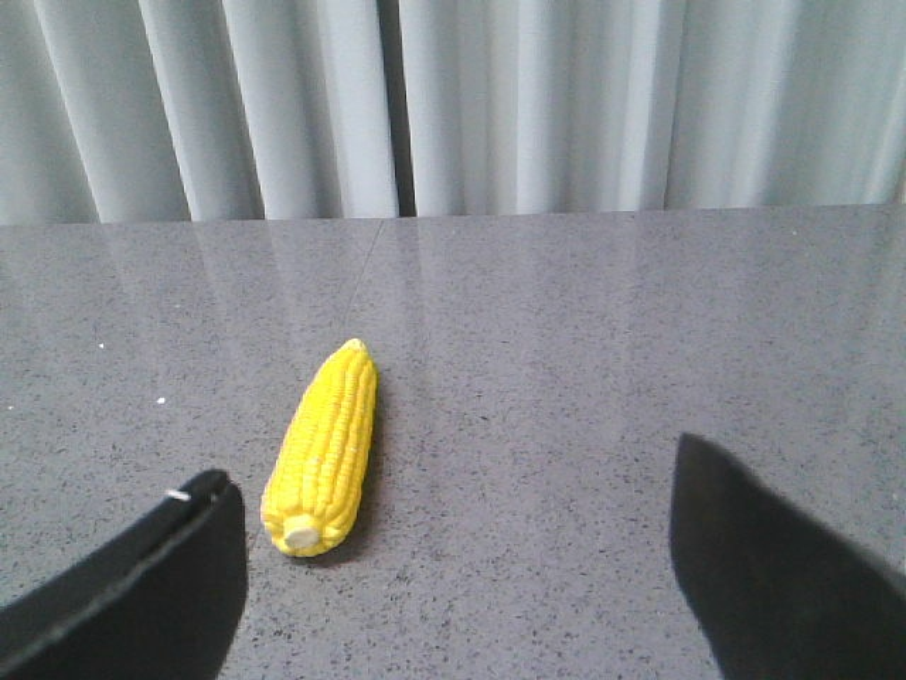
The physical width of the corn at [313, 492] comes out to 1.9 in.
